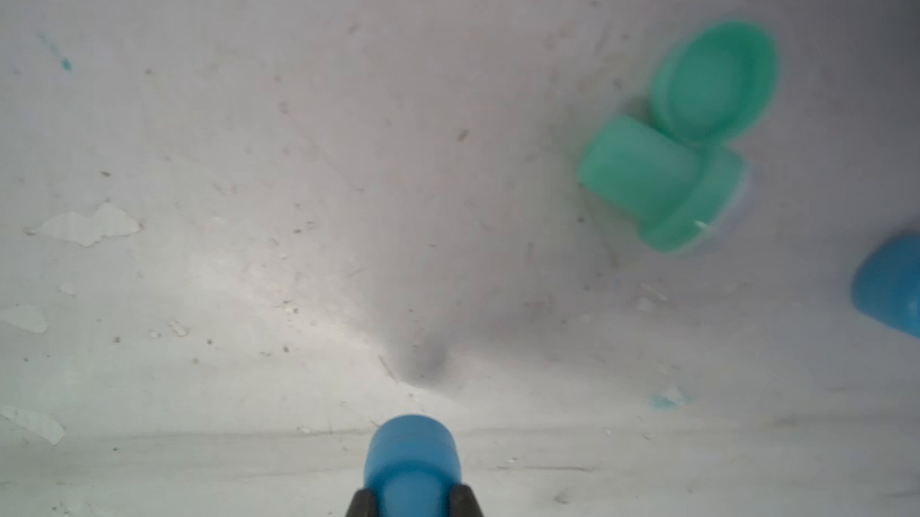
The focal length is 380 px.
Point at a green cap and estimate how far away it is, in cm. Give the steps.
Location: (715, 80)
Endpoints: (690, 39), (740, 132)
Apparent span = sqrt((740 - 690)^2 + (132 - 39)^2) = 106 px
Physical span ≈ 2.6 cm
Distance from the camera = focal length * physical span / apparent span = 380 * 2.6 / 106 = 9.3 cm
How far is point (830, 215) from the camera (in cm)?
10.8
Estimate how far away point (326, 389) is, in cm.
13.9
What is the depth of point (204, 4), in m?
0.099
